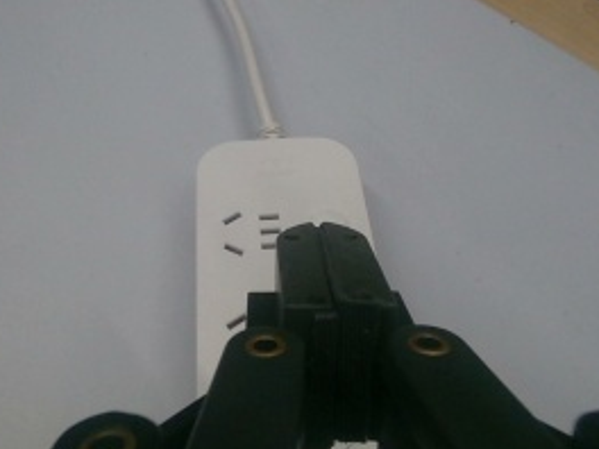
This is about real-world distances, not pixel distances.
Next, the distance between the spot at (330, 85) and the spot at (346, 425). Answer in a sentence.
The spot at (346, 425) lies at a distance from the spot at (330, 85) of about 9 inches.
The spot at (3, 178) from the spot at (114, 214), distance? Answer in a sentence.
Measured in 3D, the distance from the spot at (3, 178) to the spot at (114, 214) is 2 inches.
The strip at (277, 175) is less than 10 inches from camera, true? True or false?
True
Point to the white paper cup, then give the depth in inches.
I don't see a white paper cup.
